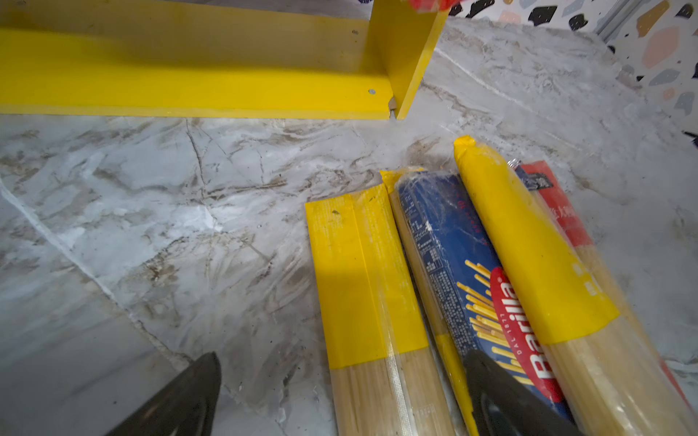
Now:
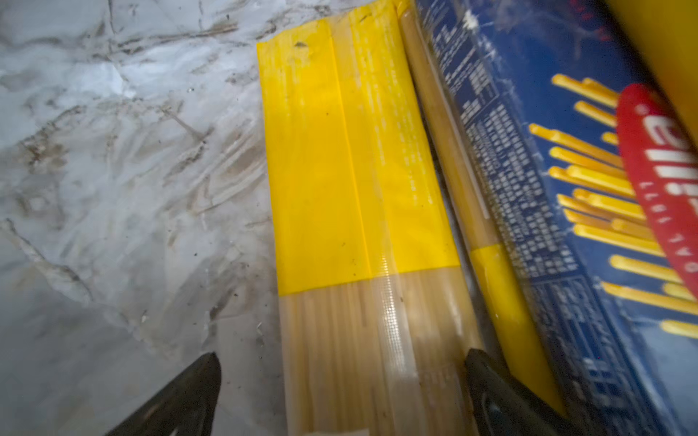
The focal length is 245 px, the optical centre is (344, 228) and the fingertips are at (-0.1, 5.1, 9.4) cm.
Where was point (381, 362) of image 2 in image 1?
[395, 404]
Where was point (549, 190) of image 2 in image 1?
[466, 316]
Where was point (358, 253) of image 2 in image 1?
[378, 342]
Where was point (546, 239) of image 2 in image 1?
[467, 338]
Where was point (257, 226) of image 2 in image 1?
[309, 321]
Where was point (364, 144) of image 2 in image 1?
[376, 277]
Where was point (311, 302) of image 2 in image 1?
[353, 372]
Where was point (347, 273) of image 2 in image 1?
[373, 354]
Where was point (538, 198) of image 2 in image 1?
[462, 318]
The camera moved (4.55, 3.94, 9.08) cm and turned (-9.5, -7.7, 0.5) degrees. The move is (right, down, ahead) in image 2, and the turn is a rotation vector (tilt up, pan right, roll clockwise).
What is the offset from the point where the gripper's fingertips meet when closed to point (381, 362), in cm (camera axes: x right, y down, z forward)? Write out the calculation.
Same point in image 1: (395, 404)
Lens distortion: small
With the camera's turn undone = (395, 404) rotated by (9.5, 7.7, -0.5) degrees = (425, 353)
Disparity in x = 425 - 381 = 44 px
Pixels from centre = 425 - 344 = 81 px
Depth = (focal length * move right - pixels from centre * move ahead) / disparity = (245 * 4.55 - 81 * 9.08) / 44 = (1114.75 - 735.48) / 44 = 379.27 / 44 = 8.6 cm
Right of the camera ~ 1.3 cm
Down from the camera ~ 4.3 cm
Offset = (right, down, depth) - fingertips = (1.3, 4.3, 8.6) - (-0.1, 5.1, 9.4) = (1.4, -0.8, -0.8) cm
If I closed now, would that point be between the fingertips? maybe
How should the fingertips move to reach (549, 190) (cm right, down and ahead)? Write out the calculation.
Same point in image 1: (466, 316)
Lens distortion: small, but non-square pixels can throw off triangulation
Estimated depth ~ 7.6 cm
Right of the camera = (x - centre x) * depth / focal length = (549 - 344) * 7.6 / 245 = 6.4 cm
Down from the camera = (y - centre y) * depth / focal length = (190 - 228) * 7.6 / 245 = -1.2 cm
Offset = (right, down, depth) - fingertips = (6.4, -1.2, 7.6) - (-0.1, 5.1, 9.4) = (6.5, -6.3, -1.8) cm
If I closed now, would that point be between the fingertips? no
